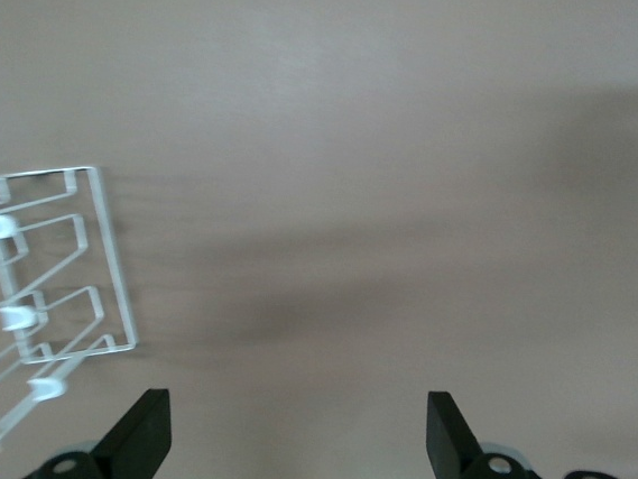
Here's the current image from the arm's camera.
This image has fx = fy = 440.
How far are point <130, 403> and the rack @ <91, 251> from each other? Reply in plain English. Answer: About 21 cm.
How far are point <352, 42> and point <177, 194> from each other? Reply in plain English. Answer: About 27 cm.
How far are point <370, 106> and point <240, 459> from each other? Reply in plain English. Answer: About 50 cm.
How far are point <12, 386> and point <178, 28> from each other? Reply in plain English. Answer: About 49 cm.
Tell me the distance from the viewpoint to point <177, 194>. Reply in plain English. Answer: 51 cm.
